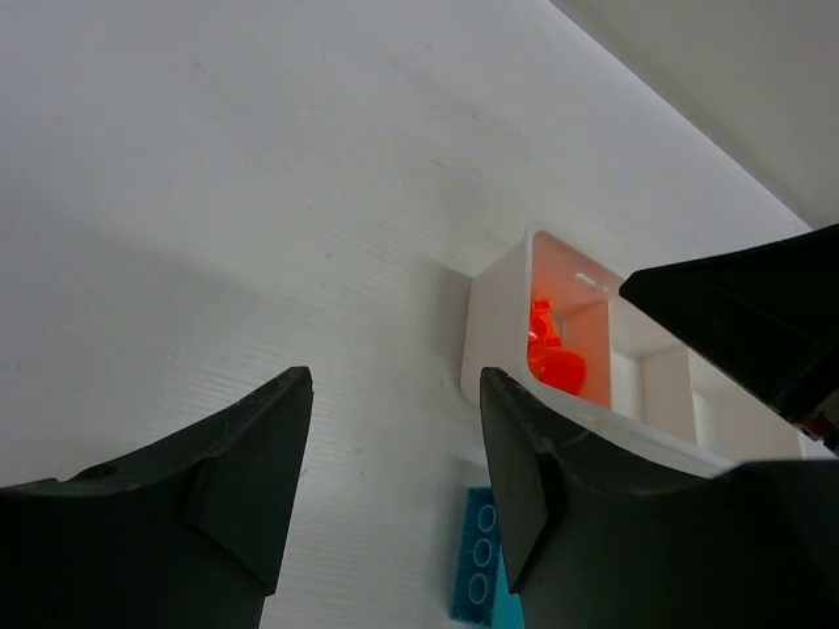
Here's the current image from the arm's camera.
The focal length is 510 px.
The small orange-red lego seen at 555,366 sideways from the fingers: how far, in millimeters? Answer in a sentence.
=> The lateral shift required before the jaws line up with the small orange-red lego seen at 555,366 is 83 mm to the right.
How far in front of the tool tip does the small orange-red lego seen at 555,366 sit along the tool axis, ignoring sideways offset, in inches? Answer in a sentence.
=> Depth-wise, along the approach, the small orange-red lego seen at 555,366 lies in front of the fingers by 3.3 in.
